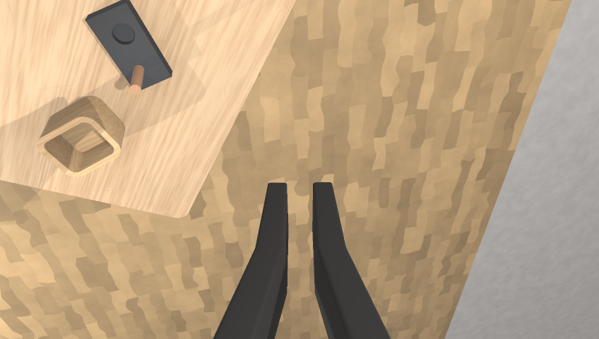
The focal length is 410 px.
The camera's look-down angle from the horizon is 50 degrees.
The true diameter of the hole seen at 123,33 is 2.3 centimetres.
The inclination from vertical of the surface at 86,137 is 90 degrees.
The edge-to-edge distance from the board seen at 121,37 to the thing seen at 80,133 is 4.5 centimetres.
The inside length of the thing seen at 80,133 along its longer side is 6.0 centimetres.
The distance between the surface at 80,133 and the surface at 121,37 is 13.8 centimetres.
